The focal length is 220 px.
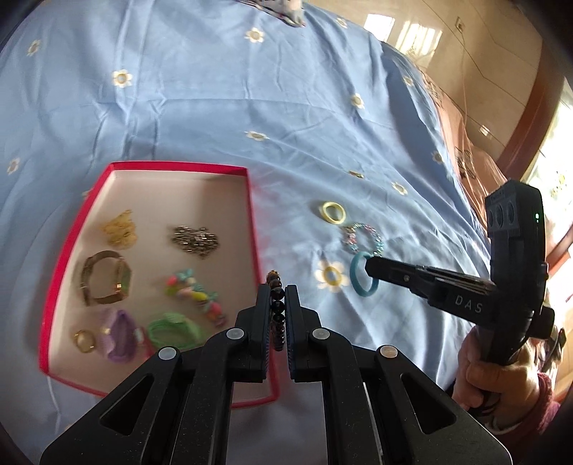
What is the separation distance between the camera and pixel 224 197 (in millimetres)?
288

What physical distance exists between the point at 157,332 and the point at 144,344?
1.7 centimetres

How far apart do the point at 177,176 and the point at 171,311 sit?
19.3 cm

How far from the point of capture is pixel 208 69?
370 millimetres

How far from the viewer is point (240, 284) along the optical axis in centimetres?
21.6

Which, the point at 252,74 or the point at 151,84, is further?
the point at 252,74

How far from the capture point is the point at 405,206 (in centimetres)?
37.4

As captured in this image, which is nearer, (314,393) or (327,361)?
(327,361)

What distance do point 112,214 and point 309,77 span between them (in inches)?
20.85

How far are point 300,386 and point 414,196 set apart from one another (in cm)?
47.6

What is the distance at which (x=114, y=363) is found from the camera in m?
0.126

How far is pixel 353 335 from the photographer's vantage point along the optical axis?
195mm

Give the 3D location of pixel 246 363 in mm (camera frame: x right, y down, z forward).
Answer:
(-11, 45, 69)

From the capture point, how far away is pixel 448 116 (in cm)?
69.8

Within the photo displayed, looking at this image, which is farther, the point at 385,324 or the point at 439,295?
the point at 385,324

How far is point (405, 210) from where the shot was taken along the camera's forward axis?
1.216ft

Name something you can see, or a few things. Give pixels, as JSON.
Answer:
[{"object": "dark bead bracelet", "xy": [275, 284]}]

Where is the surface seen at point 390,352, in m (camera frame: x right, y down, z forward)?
(0.041, 0.042, 0.064)
